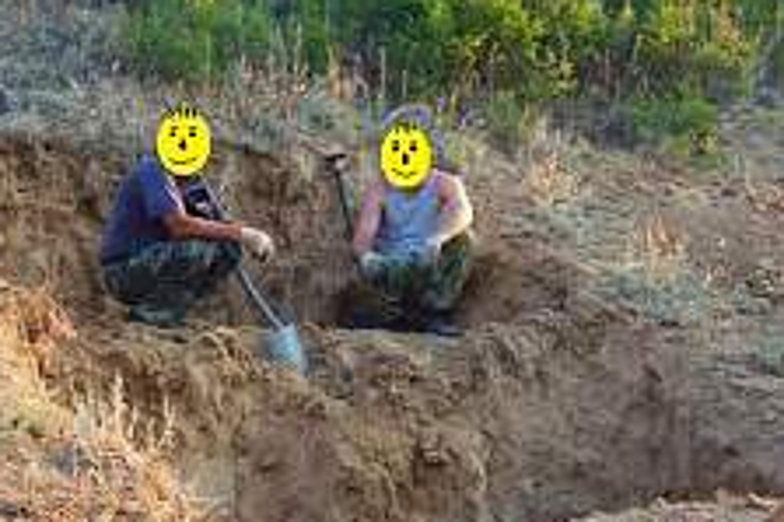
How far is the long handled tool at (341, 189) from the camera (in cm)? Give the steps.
Edges: (338, 148), (347, 238)
True size across the view ≈ 36.8 cm
Apparent size = √((347 - 338)² + (238 - 148)²) = 90 px
Focal length ≈ 1770 px
Distance from the camera = focal length · true size / apparent size = 1770 · 36.8 / 90 = 723.7 cm
